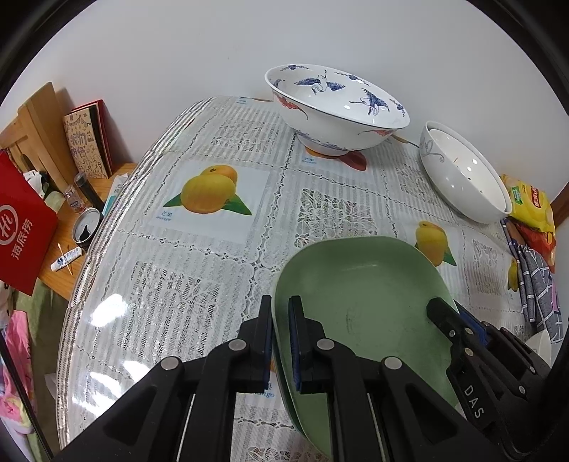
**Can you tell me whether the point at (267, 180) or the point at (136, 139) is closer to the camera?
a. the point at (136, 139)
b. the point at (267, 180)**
b

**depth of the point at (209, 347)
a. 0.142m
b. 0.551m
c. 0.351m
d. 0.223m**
a

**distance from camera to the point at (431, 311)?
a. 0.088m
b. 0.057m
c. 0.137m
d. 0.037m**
c

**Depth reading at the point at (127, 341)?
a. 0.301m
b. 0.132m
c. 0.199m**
b

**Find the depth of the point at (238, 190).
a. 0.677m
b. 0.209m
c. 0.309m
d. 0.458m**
b

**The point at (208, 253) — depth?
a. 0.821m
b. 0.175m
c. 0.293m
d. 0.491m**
b

